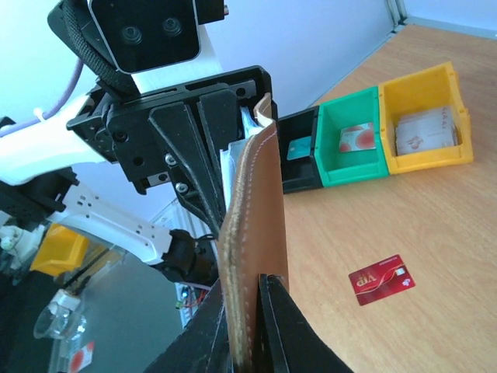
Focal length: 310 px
Input: Report the longest visible dimension of the red credit card at (387, 277). In cm, please. A rough figure will do.
Output: 9
Input: Quick one: depth of the red credit card at (387, 277) (cm)? A rough figure will do.
Output: 46
Input: Judging by the image, how wide do you think the red credit card at (387, 277) is (cm)? A rough figure will do.
Output: 5
